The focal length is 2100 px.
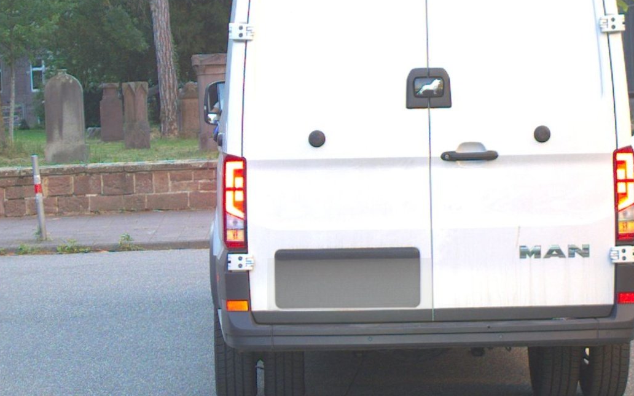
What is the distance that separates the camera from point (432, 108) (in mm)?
9372

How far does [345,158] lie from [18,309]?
6.83 metres

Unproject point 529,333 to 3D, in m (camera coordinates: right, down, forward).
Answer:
(0.95, 0.60, 9.50)

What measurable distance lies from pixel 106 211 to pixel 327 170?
16.7 metres

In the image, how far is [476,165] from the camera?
9377 millimetres

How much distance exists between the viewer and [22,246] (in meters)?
22.9

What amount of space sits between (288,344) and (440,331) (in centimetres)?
68

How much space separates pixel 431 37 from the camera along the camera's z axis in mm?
9447

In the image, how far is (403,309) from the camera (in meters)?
9.46

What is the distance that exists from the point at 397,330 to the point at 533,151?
3.28 ft

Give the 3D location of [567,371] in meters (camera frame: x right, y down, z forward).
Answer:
(1.22, 0.84, 10.36)

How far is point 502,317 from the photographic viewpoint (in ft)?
30.9

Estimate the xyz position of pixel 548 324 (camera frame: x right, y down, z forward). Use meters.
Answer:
(1.03, 0.56, 9.45)

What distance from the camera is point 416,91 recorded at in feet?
30.8

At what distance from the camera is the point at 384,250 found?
939 cm

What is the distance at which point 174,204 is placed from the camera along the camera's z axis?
25.8 meters

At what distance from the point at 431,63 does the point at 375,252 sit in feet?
2.86

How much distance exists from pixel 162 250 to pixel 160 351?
9.44 metres
